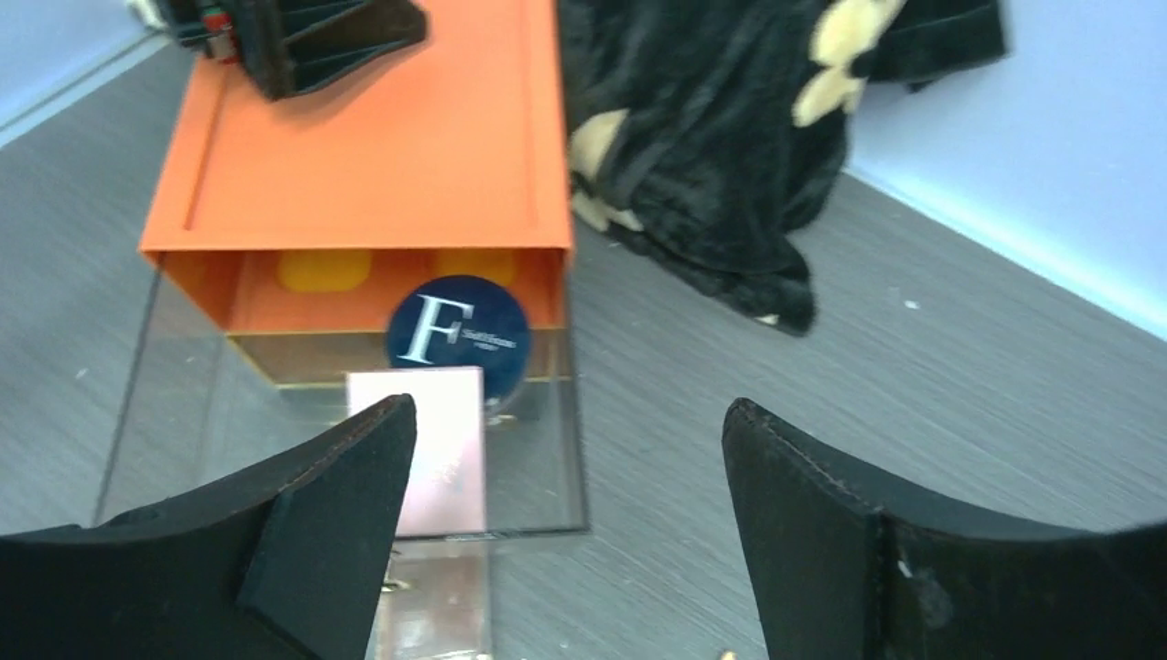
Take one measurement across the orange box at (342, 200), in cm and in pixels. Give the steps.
True size ≈ 16.9 cm
Edges: (141, 249), (563, 147)
Size in the image = √((563 - 141)² + (249 - 147)²) = 434 px
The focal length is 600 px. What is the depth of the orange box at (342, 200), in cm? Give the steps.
Depth = focal length · true size / size in the image = 600 · 16.9 / 434 = 23.4 cm
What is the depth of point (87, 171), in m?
0.488
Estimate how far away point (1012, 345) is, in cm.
50.2
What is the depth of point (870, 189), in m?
0.563
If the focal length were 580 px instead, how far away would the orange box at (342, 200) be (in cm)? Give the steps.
Depth = focal length · true size / size in the image = 580 · 16.9 / 434 = 22.6 cm
